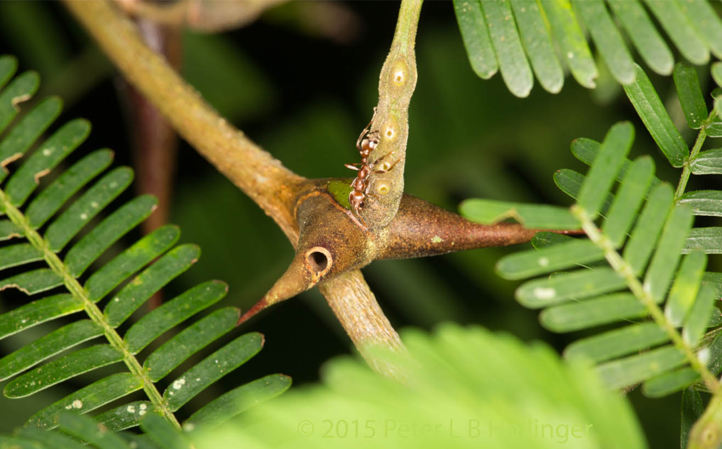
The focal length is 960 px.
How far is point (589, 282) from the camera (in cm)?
6.5
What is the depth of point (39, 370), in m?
0.081
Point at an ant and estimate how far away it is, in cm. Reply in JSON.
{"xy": [364, 168], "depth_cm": 7.7}
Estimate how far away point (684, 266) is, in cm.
6.5
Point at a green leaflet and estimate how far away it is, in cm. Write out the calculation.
Position in the image: (62, 369)
Opposite edges: (4, 392), (117, 349)
Apparent size = sqrt((117 - 4)^2 + (392 - 349)^2) = 121 px
Real size ≈ 1.0 cm
Distance = focal length * real size / apparent size = 960 * 1.0 / 121 = 7.9 cm
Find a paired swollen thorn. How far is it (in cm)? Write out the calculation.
Position in the image: (364, 245)
Opposite edges: (240, 317), (581, 230)
Apparent size = sqrt((581 - 240)^2 + (317 - 230)^2) = 352 px
Real size ≈ 2.8 cm
Distance = focal length * real size / apparent size = 960 * 2.8 / 352 = 7.6 cm
